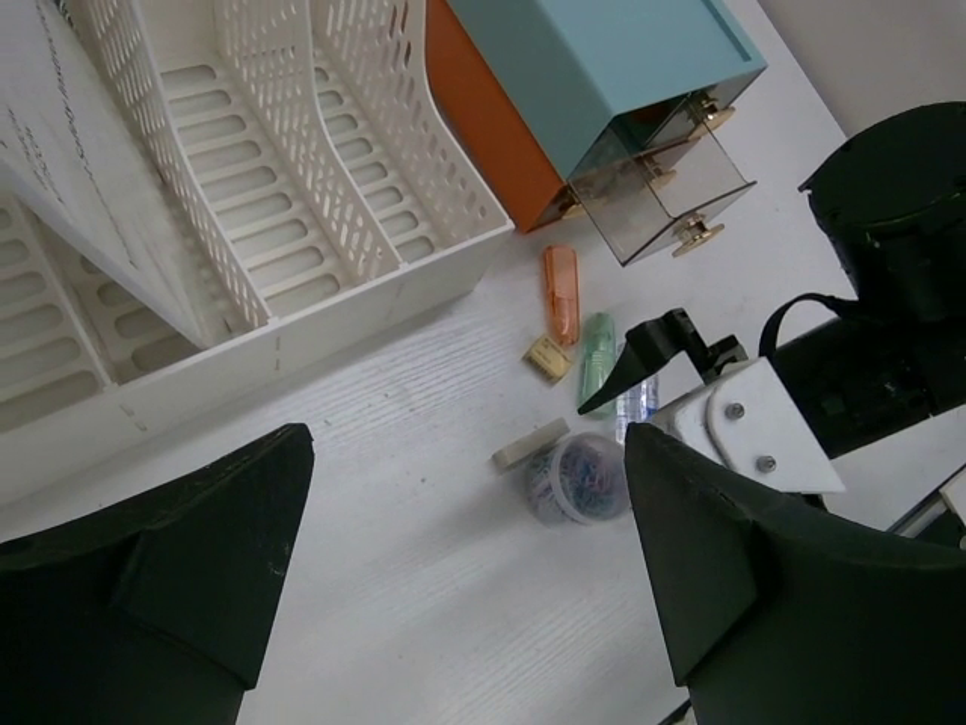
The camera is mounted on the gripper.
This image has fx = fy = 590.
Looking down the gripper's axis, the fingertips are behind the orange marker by twenty-nine centimetres.
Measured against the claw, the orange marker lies right.
